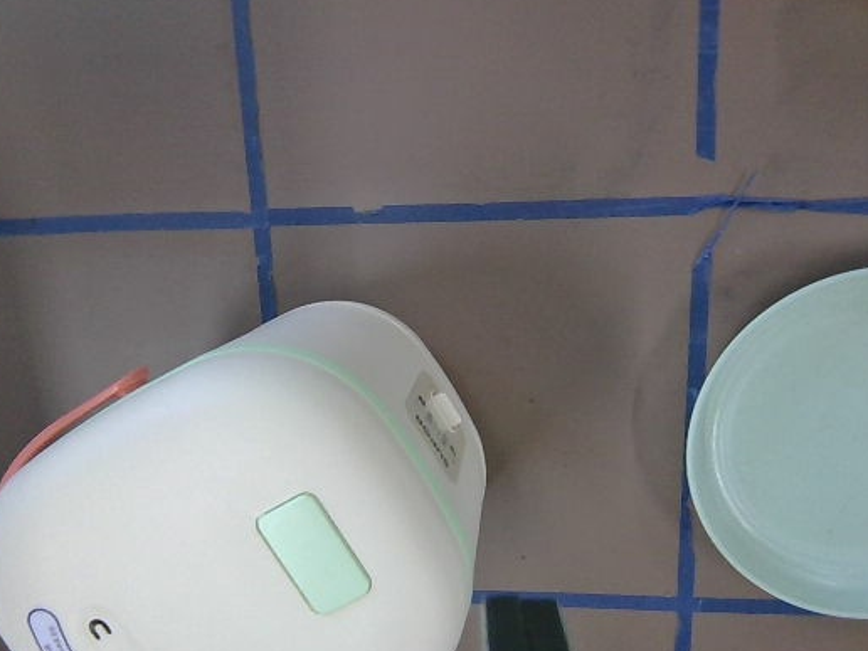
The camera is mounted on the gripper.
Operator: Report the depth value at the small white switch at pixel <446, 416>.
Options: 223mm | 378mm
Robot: 378mm
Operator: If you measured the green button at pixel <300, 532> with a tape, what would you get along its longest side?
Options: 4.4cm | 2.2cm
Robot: 4.4cm
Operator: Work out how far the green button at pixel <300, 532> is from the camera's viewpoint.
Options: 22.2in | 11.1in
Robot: 11.1in
